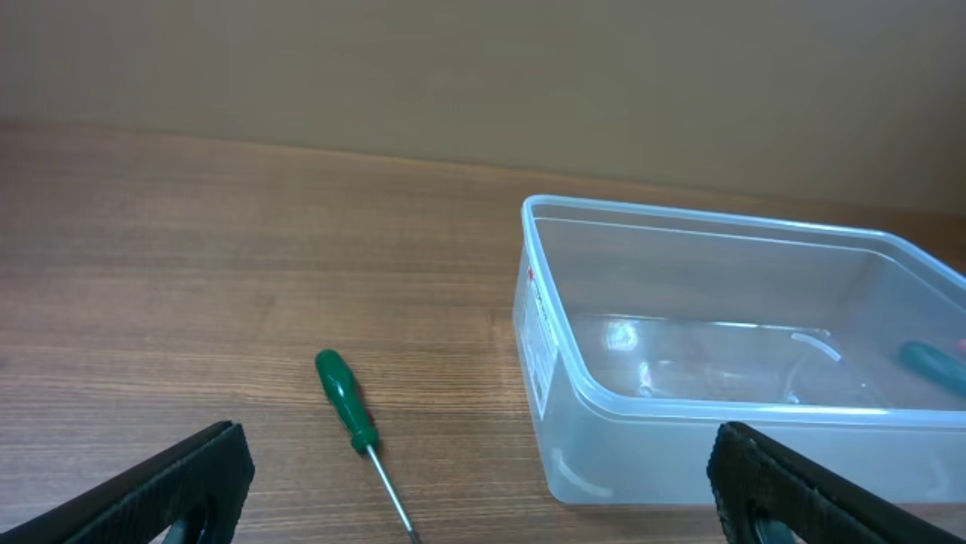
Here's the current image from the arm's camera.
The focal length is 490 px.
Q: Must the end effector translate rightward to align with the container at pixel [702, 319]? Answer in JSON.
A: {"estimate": true}
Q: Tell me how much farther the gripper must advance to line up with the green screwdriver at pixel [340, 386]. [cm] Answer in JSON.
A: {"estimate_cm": 15.7}
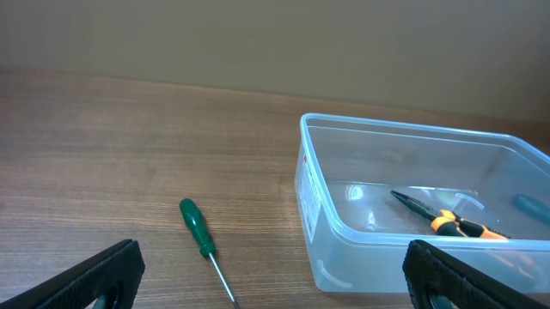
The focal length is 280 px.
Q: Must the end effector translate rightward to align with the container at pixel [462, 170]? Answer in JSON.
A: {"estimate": true}
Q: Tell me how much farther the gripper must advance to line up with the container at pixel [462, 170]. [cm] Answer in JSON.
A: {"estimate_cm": 28.2}
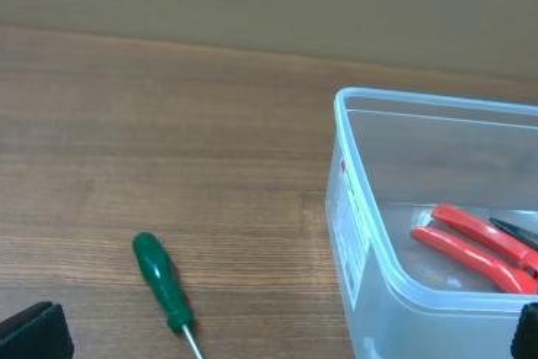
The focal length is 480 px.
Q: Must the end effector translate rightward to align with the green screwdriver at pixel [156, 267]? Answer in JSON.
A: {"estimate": false}
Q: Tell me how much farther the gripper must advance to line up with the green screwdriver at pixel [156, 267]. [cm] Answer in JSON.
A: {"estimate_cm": 15.6}
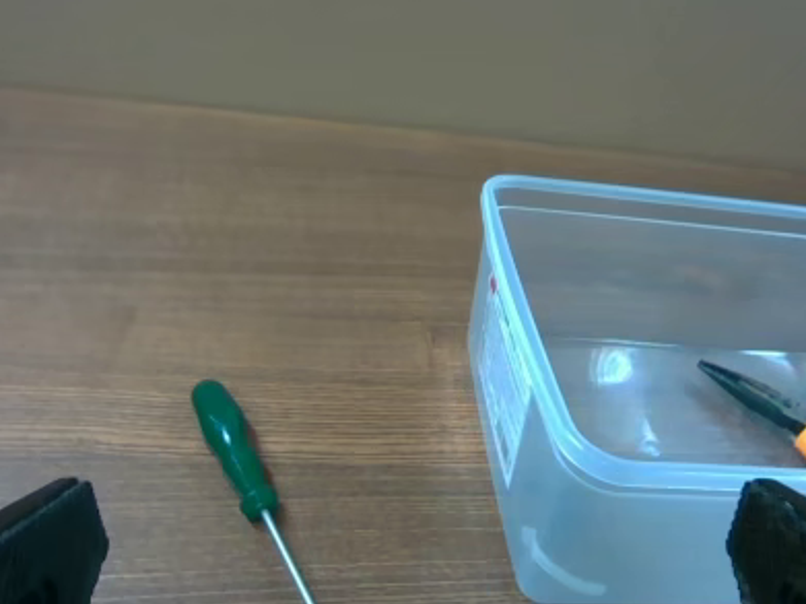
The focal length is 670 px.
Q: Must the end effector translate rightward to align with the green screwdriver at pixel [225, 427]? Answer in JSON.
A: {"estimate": false}
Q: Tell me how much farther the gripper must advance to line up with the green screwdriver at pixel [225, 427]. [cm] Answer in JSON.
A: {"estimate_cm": 15.8}
